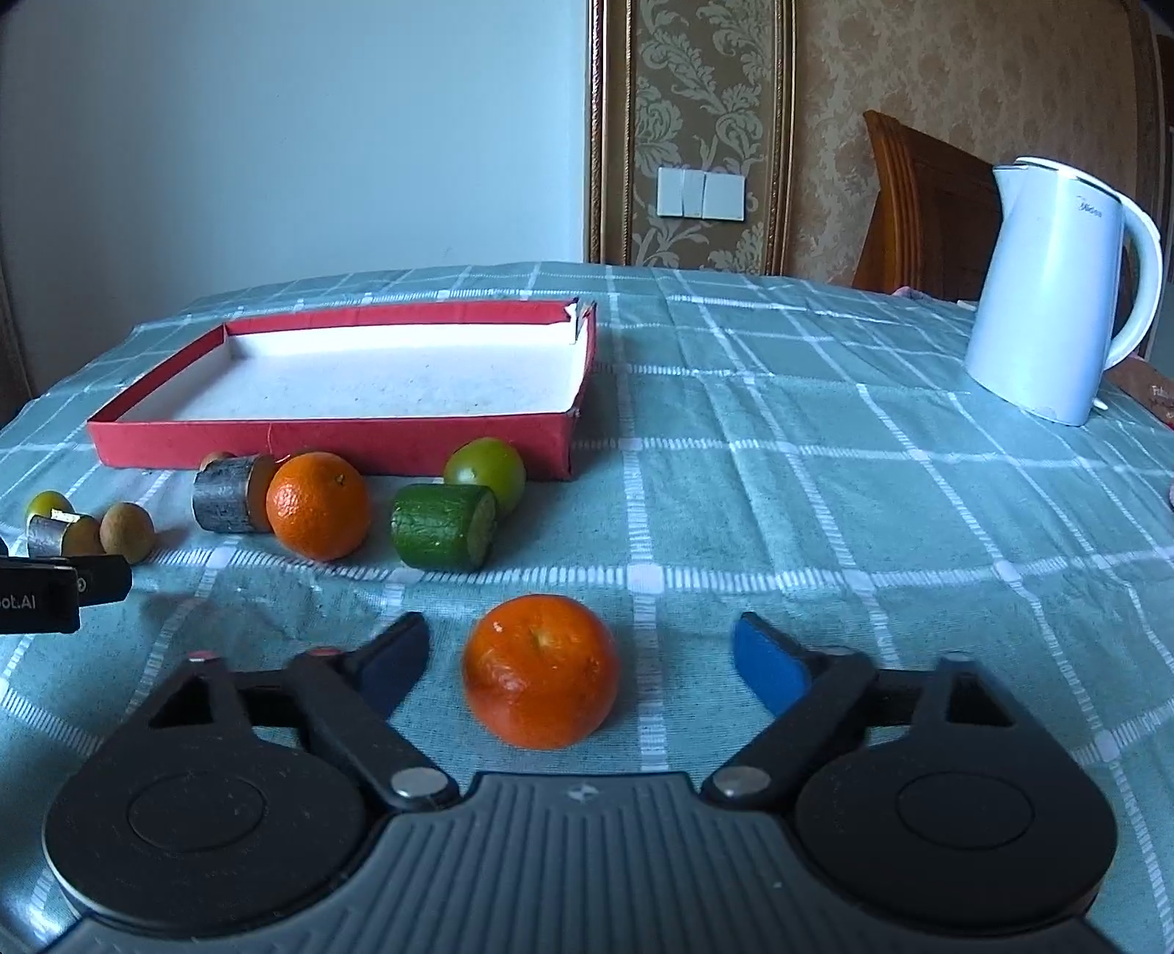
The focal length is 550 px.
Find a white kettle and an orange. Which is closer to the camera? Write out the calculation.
White kettle: pixel (1041, 349), depth: about 34.4 cm
Orange: pixel (540, 667), depth: about 13.5 cm
Comparison: 13.5 < 34.4
Answer: orange
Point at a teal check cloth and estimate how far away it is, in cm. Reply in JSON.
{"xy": [792, 452], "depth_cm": 28.8}
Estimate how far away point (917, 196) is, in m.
0.90
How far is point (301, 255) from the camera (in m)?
0.82
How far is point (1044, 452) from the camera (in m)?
0.31
